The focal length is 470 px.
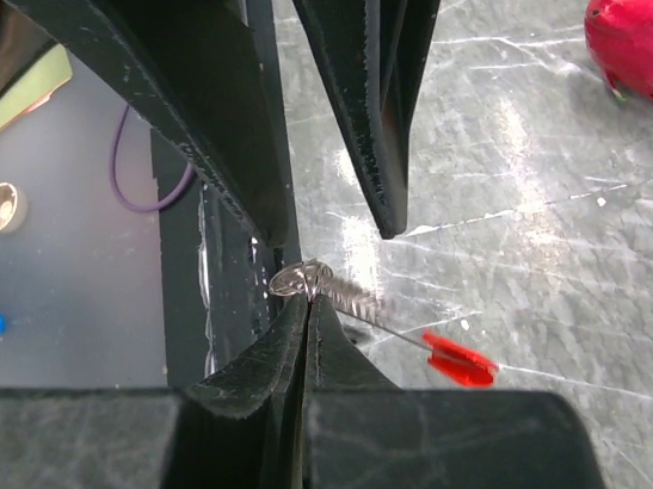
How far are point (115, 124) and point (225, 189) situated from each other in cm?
51.7

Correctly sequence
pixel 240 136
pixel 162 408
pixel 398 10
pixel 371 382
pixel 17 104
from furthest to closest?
pixel 17 104
pixel 240 136
pixel 398 10
pixel 371 382
pixel 162 408

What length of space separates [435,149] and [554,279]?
150 millimetres

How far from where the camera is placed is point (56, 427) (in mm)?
32

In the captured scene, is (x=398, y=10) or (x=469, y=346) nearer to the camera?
(x=398, y=10)

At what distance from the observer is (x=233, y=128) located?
12.6 centimetres

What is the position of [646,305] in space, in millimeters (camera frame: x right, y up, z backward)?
(232, -45, -337)

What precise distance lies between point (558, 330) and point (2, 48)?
807mm

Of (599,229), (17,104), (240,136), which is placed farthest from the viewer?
(17,104)

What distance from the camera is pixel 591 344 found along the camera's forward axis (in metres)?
0.343

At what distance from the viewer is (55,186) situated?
1.905 ft

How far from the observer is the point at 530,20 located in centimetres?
41.9

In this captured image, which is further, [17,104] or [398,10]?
[17,104]

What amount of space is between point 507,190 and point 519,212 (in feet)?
0.072

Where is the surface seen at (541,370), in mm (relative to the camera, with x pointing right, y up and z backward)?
(162, -95, -351)

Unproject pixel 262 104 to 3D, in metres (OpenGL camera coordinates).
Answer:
(-0.019, 0.042, -0.142)

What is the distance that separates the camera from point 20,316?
0.550 m

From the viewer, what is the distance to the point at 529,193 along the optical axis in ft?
1.260

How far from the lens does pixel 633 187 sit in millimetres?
358

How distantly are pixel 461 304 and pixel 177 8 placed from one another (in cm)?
32.6

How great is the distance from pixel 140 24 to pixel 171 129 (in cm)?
2.4

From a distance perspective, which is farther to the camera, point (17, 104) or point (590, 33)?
point (17, 104)

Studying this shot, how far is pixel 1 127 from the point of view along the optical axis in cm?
64.4
